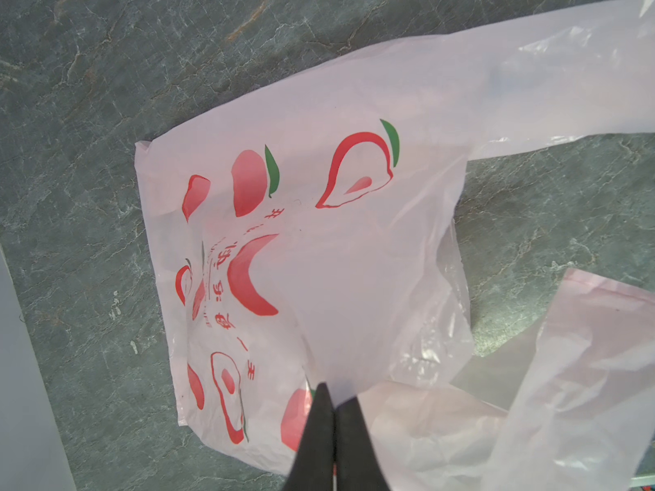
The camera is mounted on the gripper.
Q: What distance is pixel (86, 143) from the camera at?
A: About 13.5 in
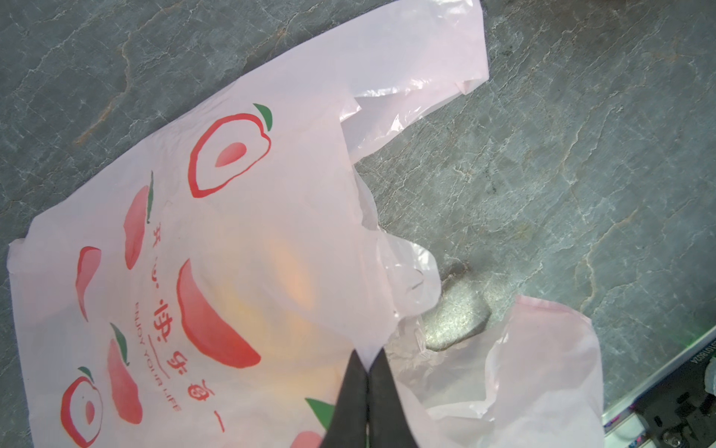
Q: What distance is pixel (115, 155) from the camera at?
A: About 10.2 in
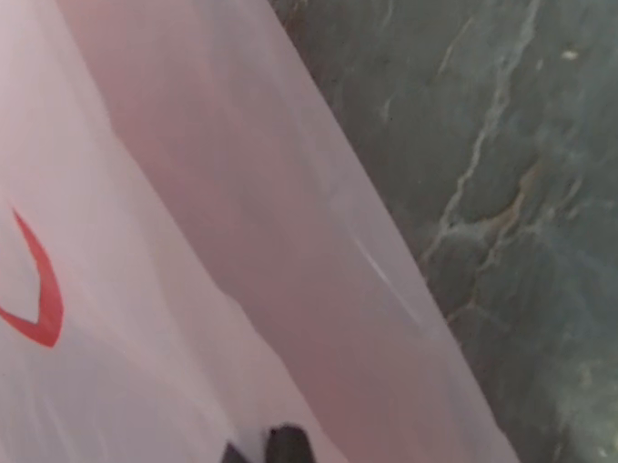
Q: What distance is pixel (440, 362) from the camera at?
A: About 5.0 in
